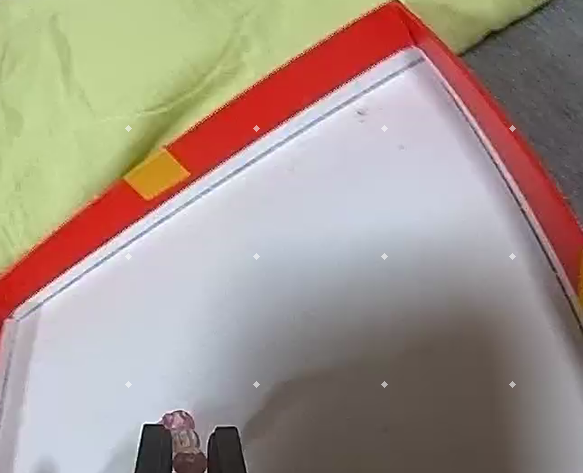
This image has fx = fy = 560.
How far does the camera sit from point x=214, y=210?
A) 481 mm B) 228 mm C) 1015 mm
B) 228 mm
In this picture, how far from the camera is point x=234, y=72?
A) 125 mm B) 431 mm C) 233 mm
C) 233 mm
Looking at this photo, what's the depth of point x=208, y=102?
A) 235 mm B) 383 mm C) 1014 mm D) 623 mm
A) 235 mm
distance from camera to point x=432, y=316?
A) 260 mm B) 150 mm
B) 150 mm
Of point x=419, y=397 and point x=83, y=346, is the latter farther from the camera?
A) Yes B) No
A) Yes
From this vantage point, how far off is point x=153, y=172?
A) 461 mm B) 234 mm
B) 234 mm
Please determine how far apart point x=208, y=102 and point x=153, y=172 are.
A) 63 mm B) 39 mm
B) 39 mm
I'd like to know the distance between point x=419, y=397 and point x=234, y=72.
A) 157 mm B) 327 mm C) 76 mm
A) 157 mm
